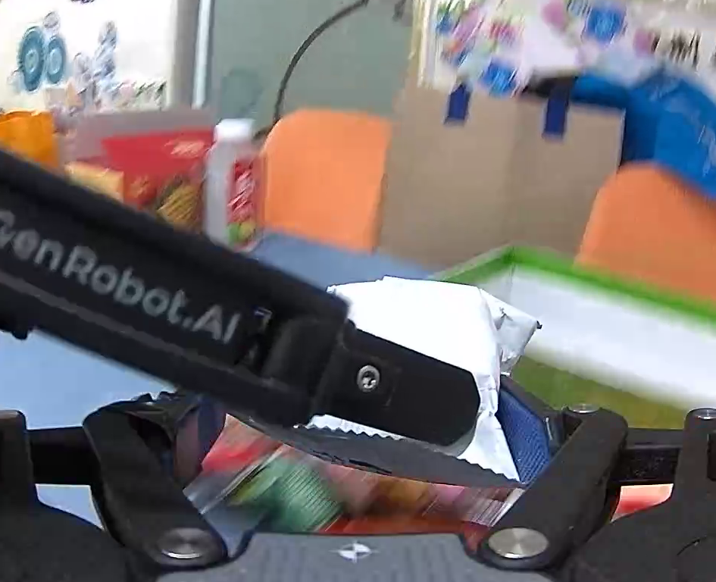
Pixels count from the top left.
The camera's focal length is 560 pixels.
> Give me the range from the camera to pixel <458, 383>. Round it.
About 10 cm from the camera.
> Tell me the distance between pixel <562, 110> and pixel <46, 380>. Round it.
~83 cm
> Which one's nearer, pixel <40, 15> or pixel <562, 110>?
It looks like pixel <562, 110> is nearer.
